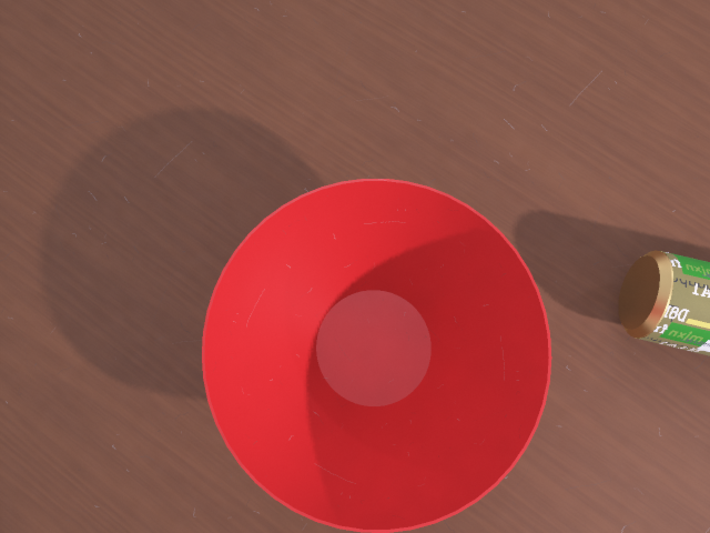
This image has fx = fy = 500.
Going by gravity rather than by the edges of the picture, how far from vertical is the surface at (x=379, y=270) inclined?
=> 37°.
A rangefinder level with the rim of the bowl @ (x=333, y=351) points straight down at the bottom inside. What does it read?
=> 0.073m.
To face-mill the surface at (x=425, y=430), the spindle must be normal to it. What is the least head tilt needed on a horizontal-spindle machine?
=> 36°.
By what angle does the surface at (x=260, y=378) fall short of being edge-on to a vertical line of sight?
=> 34°.
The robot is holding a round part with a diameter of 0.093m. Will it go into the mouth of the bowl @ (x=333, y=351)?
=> Yes.
